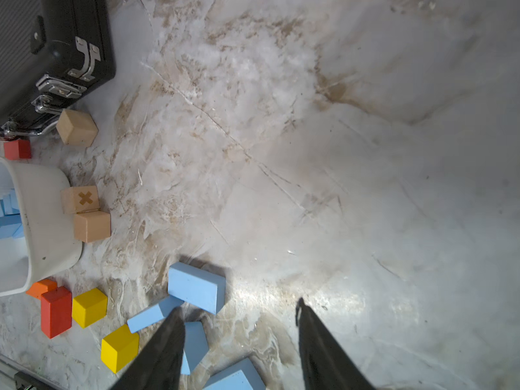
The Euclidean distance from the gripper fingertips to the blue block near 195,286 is 12.7 centimetres.
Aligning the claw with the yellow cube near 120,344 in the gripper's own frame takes 14.7 centimetres to the left and 18.0 centimetres down.
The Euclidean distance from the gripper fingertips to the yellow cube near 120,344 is 25.1 centimetres.
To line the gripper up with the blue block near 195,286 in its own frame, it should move 4.5 centimetres to the left and 8.0 centimetres down.
